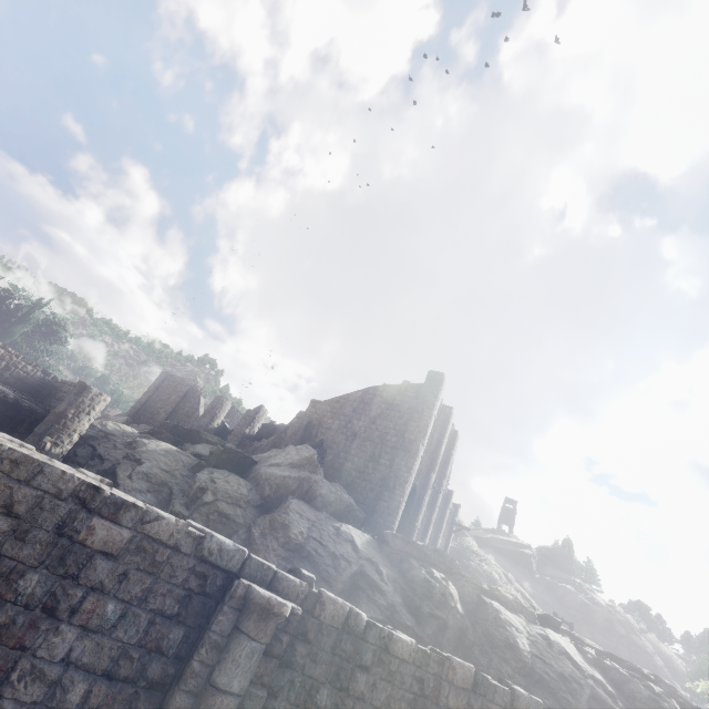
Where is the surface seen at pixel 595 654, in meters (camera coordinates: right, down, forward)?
(12.61, 15.68, 18.55)

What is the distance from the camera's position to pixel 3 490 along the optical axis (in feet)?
15.9

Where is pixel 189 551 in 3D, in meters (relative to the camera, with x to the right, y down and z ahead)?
(-2.66, 3.17, 5.72)

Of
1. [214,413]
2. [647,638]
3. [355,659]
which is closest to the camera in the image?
[355,659]

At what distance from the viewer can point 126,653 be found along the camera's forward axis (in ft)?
16.7

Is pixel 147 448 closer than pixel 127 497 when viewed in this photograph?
No

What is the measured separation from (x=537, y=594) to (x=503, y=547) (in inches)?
440

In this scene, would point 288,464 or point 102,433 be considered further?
point 102,433

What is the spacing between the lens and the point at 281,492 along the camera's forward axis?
61.6 feet

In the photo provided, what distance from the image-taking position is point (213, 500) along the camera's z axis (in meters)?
16.6

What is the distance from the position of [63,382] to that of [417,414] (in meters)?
22.8

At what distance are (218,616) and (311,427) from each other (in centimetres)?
2367

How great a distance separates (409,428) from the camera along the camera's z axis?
25750 mm

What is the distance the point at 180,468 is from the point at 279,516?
8.61 m

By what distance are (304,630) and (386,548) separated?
12.9m

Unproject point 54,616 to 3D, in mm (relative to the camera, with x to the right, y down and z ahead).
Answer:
(-4065, 3554, 4809)

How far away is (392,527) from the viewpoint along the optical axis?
2230 cm

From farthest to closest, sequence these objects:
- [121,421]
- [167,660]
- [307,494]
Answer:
[121,421]
[307,494]
[167,660]

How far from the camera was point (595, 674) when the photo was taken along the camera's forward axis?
1580 cm

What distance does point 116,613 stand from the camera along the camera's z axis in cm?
514

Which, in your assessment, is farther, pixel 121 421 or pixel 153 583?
pixel 121 421

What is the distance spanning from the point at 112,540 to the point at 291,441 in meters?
23.4

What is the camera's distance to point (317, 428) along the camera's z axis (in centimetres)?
2875
